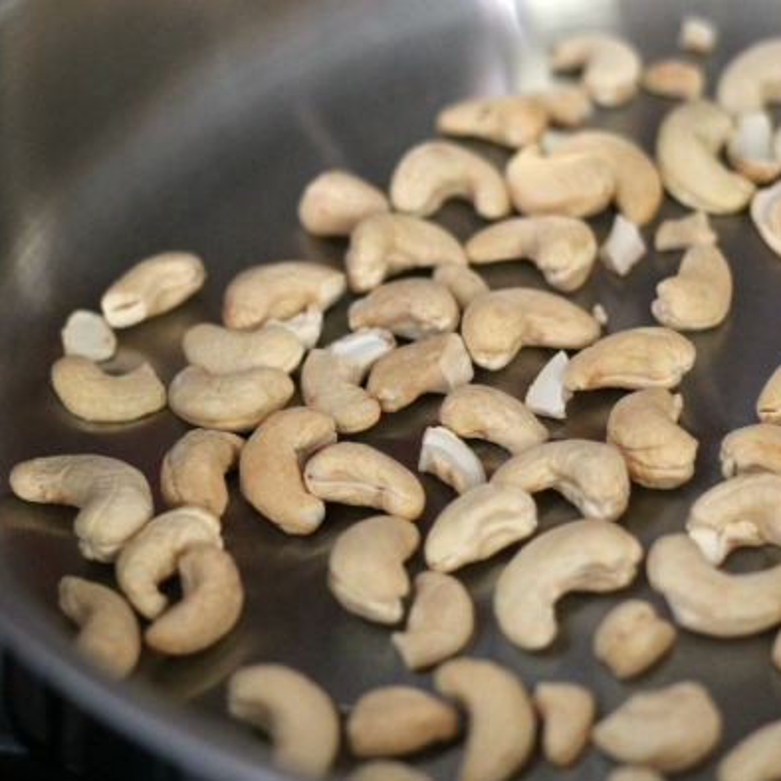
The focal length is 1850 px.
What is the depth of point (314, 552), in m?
0.32
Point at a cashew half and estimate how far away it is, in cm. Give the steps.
Position in the image: (561, 575)
Edges: (498, 621), (627, 532)
Span in the image = sqrt((627 - 498)^2 + (621 - 532)^2) = 157 px
Real span: about 2.5 cm
Depth = focal length * real span / span in the image = 1850 * 2.5 / 157 = 29.5 cm
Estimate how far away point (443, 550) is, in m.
0.30
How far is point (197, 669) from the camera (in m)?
0.30
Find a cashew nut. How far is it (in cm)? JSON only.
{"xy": [722, 591], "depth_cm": 29.5}
